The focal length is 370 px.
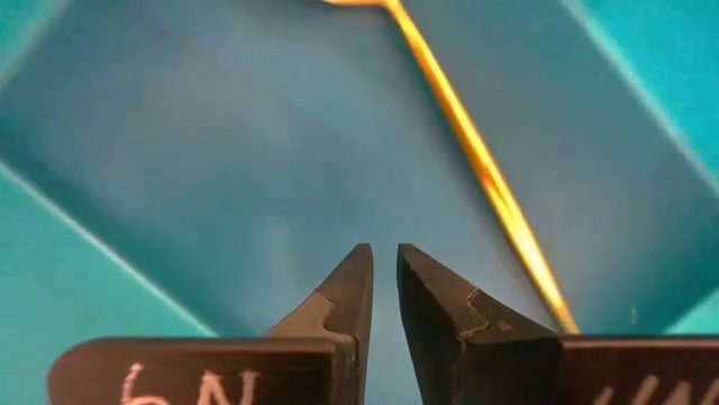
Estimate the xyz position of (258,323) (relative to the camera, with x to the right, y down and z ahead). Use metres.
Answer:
(-0.037, 0.047, 0.138)

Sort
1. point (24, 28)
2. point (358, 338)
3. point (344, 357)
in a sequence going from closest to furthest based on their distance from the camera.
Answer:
point (344, 357), point (358, 338), point (24, 28)

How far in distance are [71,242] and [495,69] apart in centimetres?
16.0

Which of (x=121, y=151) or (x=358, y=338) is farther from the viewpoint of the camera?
(x=121, y=151)

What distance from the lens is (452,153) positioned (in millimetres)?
128

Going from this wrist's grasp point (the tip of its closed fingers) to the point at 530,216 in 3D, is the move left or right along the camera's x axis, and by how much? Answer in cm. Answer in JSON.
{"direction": "right", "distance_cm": 5.3}

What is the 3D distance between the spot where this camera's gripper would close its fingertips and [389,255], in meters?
0.03

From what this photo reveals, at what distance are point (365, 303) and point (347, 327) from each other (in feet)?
0.04

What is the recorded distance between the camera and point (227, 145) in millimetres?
125

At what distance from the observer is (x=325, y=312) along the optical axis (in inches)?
2.59

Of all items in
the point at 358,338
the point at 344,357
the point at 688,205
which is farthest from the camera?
the point at 688,205

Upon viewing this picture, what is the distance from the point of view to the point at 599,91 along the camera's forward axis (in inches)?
4.95

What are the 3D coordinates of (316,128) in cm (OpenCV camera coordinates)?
(-1.4, -2.4, 12.5)

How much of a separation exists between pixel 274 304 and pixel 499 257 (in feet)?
0.28

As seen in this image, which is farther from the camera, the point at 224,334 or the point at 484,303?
the point at 224,334

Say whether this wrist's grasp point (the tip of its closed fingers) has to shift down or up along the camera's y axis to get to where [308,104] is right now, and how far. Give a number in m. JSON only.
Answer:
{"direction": "up", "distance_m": 0.050}

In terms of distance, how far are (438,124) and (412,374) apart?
0.10 metres

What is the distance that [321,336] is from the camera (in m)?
0.06

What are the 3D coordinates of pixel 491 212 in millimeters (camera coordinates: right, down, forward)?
(49, 5, 133)

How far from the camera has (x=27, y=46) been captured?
0.12 m

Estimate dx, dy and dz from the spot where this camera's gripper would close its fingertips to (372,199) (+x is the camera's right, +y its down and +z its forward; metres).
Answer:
(-0.005, -0.018, 0.021)

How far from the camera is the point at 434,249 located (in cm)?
13.5

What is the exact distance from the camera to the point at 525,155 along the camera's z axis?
0.13 m

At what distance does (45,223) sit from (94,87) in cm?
5.1

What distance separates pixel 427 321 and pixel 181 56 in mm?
110

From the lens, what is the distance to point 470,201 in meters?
0.13

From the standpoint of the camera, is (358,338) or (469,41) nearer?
(358,338)
